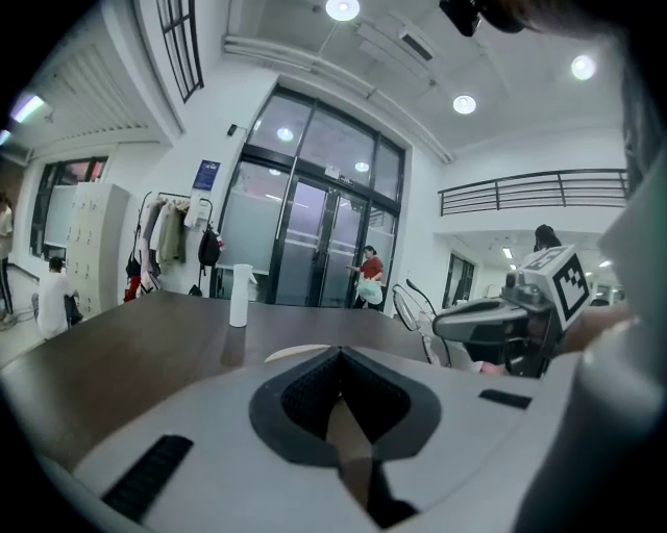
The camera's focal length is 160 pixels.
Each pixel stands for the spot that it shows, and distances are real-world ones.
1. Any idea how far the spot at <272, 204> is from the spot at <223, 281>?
153 cm.
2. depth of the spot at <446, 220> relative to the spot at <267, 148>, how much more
120 cm.
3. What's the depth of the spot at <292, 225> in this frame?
257 cm.
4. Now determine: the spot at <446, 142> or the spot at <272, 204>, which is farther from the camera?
The spot at <446, 142>.
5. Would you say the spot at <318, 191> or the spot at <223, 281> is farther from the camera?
The spot at <318, 191>.
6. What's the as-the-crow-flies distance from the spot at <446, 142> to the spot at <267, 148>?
443 cm.
